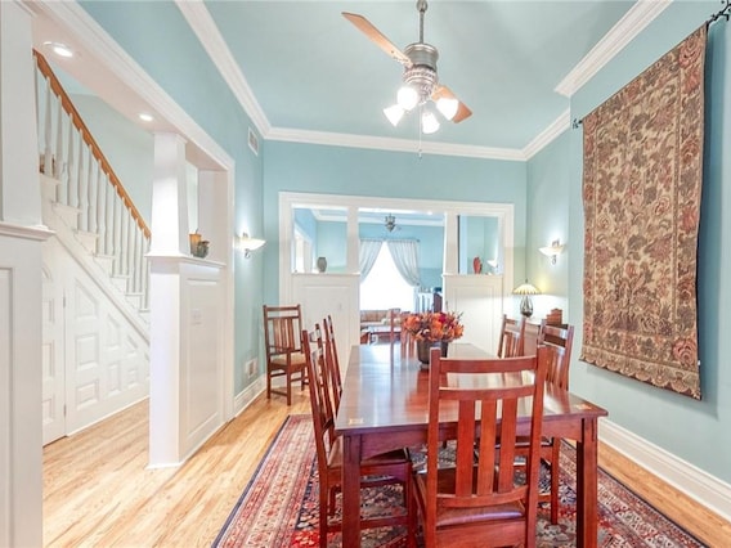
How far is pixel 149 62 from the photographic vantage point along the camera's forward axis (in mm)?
1964

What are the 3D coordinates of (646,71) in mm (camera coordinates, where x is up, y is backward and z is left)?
(1390, -2275, -1931)

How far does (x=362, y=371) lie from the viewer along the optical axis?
2.04 meters

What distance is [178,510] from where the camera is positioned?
6.22 feet

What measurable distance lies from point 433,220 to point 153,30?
7.28 meters

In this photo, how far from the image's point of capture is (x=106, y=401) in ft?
10.5

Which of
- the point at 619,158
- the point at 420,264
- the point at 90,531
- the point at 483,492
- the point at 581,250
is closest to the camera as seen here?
the point at 483,492

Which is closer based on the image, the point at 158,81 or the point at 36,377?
the point at 36,377

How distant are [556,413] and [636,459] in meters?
1.67

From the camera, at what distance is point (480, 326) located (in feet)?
15.4

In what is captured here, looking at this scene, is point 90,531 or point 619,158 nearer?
point 90,531

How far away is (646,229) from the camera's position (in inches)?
87.7

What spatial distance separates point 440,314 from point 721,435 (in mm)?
1675

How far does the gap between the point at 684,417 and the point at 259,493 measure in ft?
8.68

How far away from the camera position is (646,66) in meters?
2.33

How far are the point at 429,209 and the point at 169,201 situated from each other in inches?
126

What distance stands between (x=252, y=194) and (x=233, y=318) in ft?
4.90

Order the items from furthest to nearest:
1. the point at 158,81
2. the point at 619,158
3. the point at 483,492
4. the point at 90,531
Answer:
1. the point at 619,158
2. the point at 158,81
3. the point at 90,531
4. the point at 483,492

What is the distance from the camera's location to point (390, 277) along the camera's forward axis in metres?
8.87

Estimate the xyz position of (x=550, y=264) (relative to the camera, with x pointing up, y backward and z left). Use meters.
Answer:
(0.12, -4.13, -2.29)

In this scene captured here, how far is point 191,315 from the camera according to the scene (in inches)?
99.4

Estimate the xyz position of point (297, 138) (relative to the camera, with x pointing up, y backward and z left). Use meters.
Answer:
(1.73, -4.30, 0.86)

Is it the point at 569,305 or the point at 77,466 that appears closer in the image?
the point at 77,466
